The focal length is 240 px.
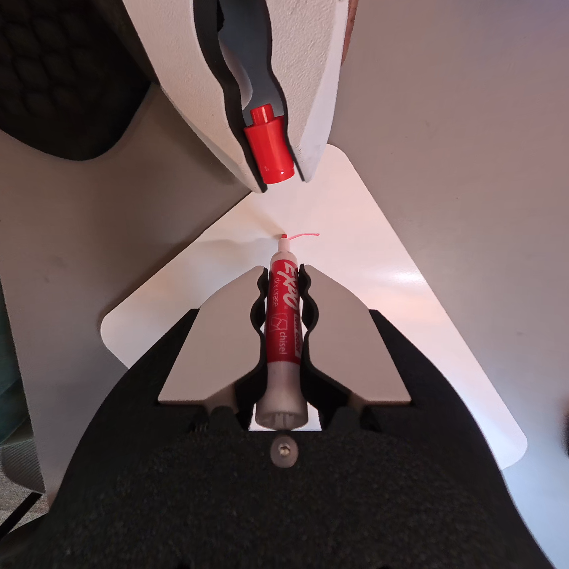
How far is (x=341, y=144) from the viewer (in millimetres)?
158

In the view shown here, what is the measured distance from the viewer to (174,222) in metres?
0.171

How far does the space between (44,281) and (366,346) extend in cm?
23.4

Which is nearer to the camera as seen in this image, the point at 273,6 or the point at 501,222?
the point at 273,6

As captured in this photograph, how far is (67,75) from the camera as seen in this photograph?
135mm

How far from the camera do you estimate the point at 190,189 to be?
0.165 meters

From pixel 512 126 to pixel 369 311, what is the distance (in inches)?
6.74

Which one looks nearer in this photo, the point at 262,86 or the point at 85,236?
the point at 262,86

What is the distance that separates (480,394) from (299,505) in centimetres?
23.4

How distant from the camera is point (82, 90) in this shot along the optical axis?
0.450ft

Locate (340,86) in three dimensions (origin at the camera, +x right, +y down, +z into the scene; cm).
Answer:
(3.5, -12.5, 15.0)

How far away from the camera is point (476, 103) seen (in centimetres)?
15.2

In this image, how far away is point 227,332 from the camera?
8.4 cm

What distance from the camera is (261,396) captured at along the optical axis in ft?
0.258

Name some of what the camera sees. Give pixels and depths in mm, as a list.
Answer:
- whiteboard (354, 277): 178 mm
- red marker (282, 311): 108 mm

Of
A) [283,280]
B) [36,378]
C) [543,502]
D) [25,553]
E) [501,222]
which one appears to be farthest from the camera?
[543,502]

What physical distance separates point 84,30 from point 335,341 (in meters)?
0.208

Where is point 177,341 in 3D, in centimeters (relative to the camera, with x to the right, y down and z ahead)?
(-3.6, 1.9, 8.0)
